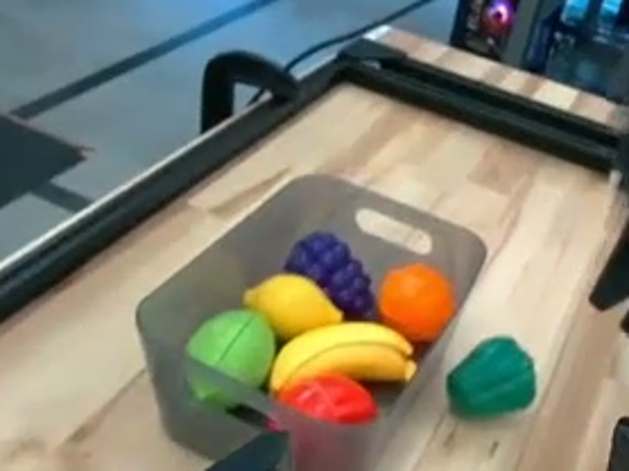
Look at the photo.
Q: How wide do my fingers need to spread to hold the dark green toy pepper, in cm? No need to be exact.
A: 5 centimetres.
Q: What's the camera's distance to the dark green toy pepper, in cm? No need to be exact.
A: 44 centimetres.
